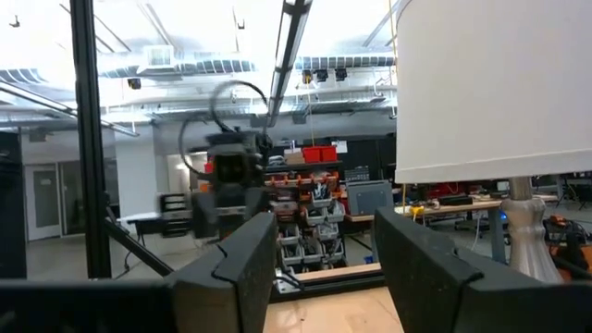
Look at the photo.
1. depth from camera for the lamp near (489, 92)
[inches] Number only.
9.4
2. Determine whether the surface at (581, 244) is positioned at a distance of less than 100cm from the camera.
no
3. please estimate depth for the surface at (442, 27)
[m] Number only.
0.270
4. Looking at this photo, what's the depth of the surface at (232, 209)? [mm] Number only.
369
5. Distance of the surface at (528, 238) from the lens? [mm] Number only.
310
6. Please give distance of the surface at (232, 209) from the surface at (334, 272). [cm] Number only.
56.2
